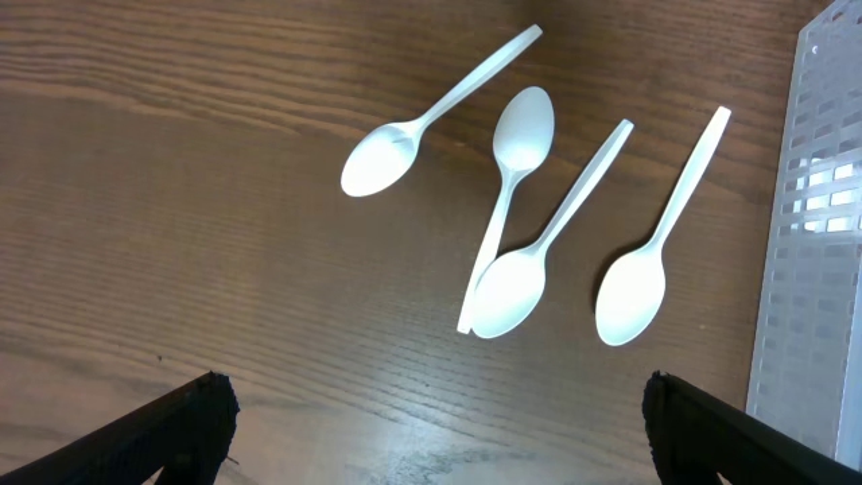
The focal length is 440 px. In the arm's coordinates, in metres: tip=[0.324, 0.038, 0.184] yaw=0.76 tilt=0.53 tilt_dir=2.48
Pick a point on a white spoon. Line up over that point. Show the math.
White spoon: pixel (509, 288)
Going straight down, the gripper lands at: (456, 313)
Error right in the picture ≈ 0.034 m
Error up in the picture ≈ 0.016 m
Picture right, in the arm's axes = (cos(yaw), sin(yaw)) = (cos(0.76), sin(0.76)) = (0.725, 0.689)
Picture up, in the arm's axes = (-sin(yaw), cos(yaw)) = (-0.689, 0.725)
Move = error right × picture right + error up × picture up = 0.034 × (0.725, 0.689) + 0.016 × (-0.689, 0.725) = (0.014, 0.035) m
Target = tip + move = (0.324, 0.038) + (0.014, 0.035) = (0.338, 0.073) m
Length of the move = √(0.014² + 0.035²) = 0.038 m
Lined up before moving (within 0.02 m)? 0.038 ≥ 0.02, so no
